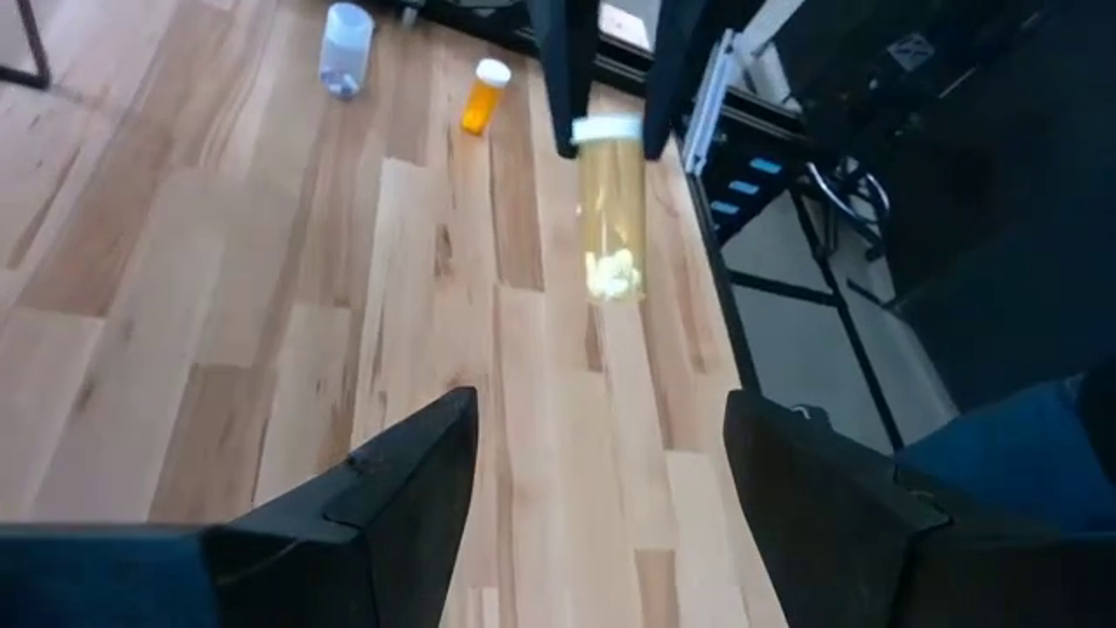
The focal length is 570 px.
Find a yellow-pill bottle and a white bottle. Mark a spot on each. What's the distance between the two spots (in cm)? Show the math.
Yellow-pill bottle: at (494, 72), depth ≈ 46.3 cm
White bottle: at (346, 42), depth ≈ 42.3 cm
Difference across the image ≈ 10.7 cm
Depth difference = 46.3 - 42.3 = 4.0 cm
Total distance = √(difference across the image² + depth difference²) = √(10.7² + 4.0²) = 11.4 cm
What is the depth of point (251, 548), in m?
0.040
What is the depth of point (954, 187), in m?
2.304
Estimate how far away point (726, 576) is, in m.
0.392
